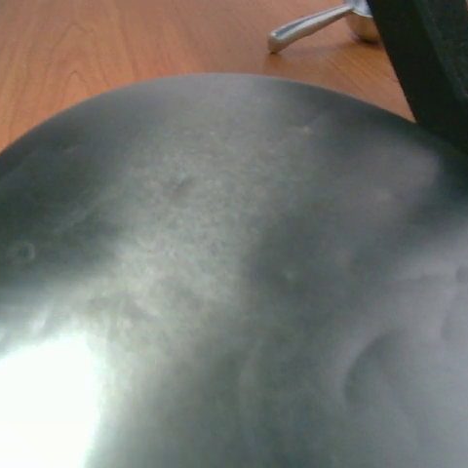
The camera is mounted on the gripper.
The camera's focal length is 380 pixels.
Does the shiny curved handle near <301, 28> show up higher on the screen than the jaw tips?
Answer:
Yes
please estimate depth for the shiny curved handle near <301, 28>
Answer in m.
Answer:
0.257 m
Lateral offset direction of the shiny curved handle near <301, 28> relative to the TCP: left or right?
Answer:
Right
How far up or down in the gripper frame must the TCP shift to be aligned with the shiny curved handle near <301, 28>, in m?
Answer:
Up: 0.085 m
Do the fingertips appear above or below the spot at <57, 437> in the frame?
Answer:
Above
